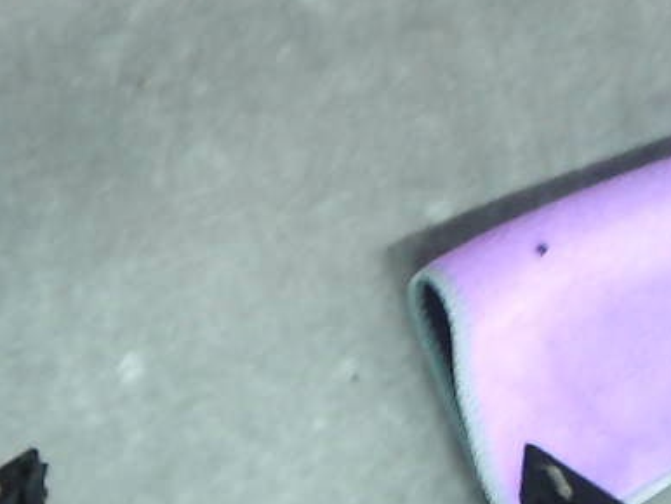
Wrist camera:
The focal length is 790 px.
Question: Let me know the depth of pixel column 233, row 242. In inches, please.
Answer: roughly 10.9 inches

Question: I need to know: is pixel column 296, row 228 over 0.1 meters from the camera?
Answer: yes

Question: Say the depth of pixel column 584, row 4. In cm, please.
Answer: roughly 32.5 centimeters

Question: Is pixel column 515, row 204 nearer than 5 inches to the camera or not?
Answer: no

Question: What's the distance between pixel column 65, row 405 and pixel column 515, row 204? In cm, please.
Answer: roughly 18.3 centimeters

